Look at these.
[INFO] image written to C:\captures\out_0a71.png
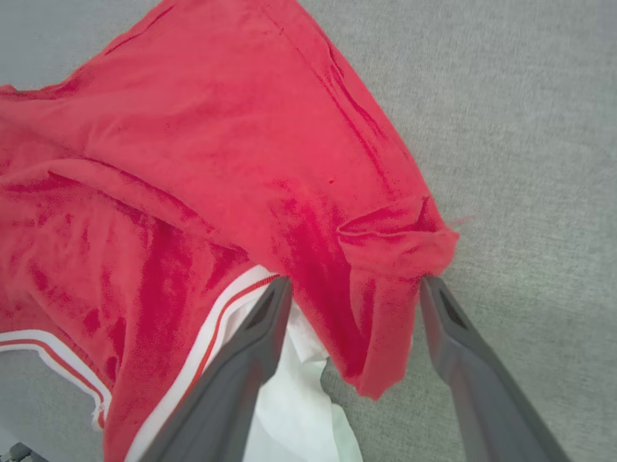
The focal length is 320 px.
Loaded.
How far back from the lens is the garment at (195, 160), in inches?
7.9
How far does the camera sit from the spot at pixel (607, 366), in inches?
4.9
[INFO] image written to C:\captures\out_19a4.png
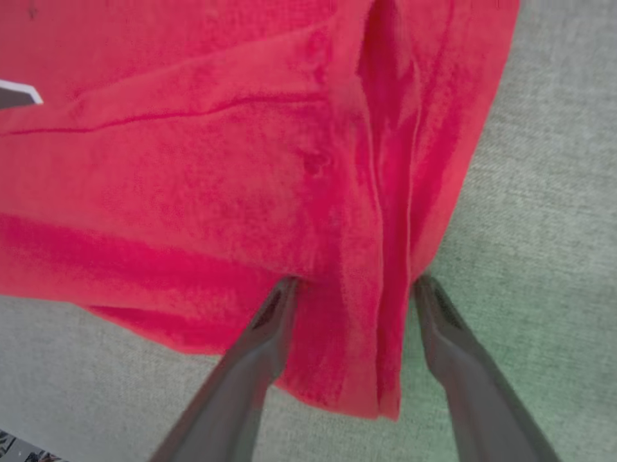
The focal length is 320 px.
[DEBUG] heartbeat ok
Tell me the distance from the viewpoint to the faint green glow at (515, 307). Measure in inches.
3.6
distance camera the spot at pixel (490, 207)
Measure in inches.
3.5
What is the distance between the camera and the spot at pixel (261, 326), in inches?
3.4
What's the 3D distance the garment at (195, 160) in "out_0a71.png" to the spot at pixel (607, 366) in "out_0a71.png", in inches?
9.5
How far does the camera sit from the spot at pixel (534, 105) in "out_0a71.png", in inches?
6.4
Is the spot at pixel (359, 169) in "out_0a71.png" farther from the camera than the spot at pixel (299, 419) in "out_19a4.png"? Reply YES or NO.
YES
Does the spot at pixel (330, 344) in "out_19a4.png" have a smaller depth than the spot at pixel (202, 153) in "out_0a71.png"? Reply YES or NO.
YES
